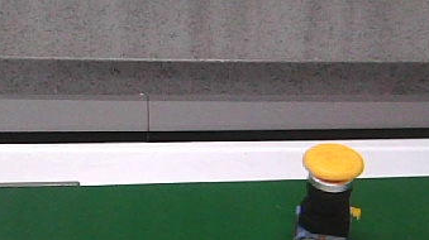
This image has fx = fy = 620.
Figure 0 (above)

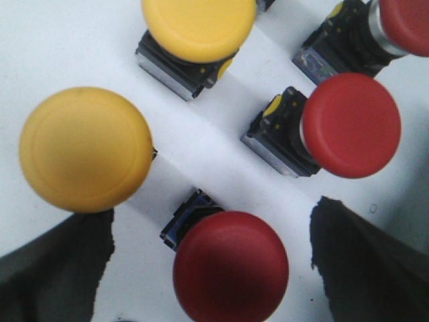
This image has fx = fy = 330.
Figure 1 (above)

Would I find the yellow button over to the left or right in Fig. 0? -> right
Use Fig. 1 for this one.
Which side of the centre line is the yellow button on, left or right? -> left
